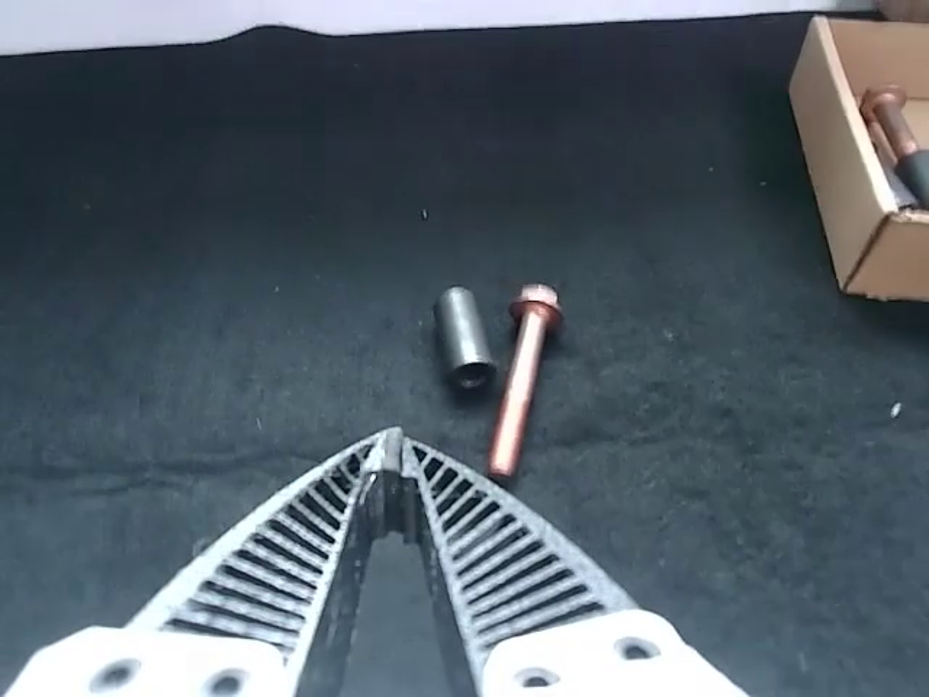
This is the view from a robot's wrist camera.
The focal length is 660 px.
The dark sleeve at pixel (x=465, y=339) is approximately 0.7 inches in width.
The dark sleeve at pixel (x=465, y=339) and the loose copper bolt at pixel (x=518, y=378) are 0.9 inches apart.
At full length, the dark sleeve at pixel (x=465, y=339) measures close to 1.5 inches.
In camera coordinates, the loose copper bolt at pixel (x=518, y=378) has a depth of 9.2 inches.
